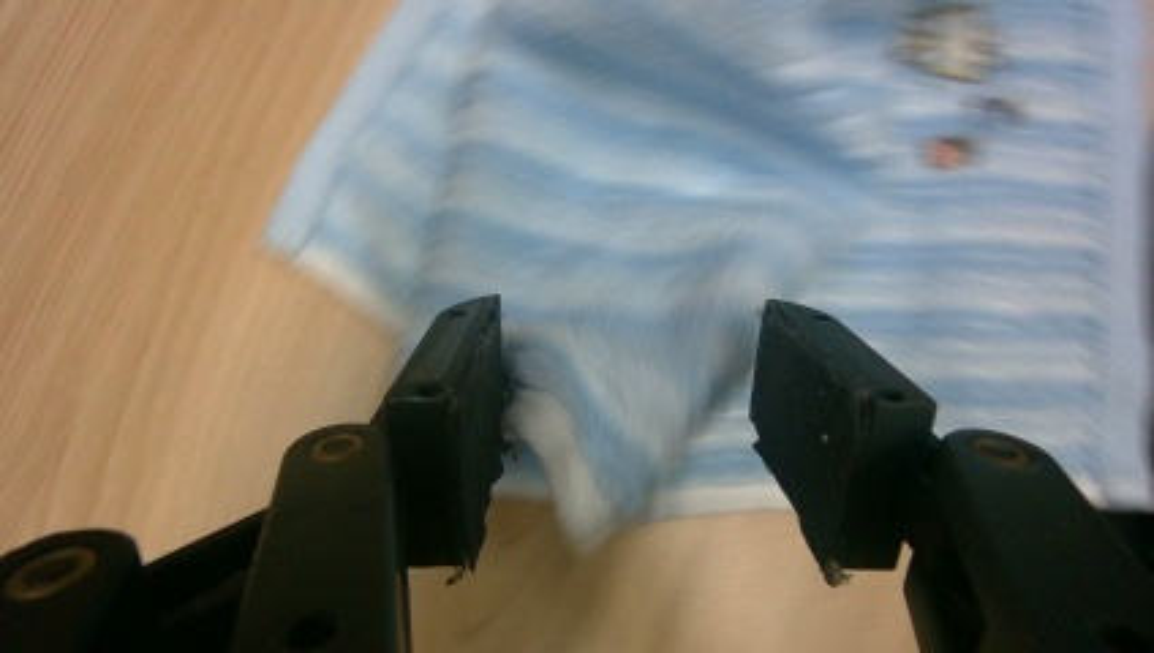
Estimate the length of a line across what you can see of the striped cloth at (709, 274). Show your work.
True span: about 23.7 cm
Edge pixels: (314, 274), (1141, 274)
Span in the image = 1141 - 314 = 827 px
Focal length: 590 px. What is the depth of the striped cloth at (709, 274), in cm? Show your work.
Distance from the camera = focal length * true span / span in the image = 590 * 23.7 / 827 = 16.9 cm
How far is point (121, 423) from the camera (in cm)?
17.6
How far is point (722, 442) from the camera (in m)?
0.168
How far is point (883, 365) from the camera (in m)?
0.081
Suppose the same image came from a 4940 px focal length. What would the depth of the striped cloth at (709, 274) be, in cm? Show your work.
Distance from the camera = focal length * true span / span in the image = 4940 * 23.7 / 827 = 141.6 cm
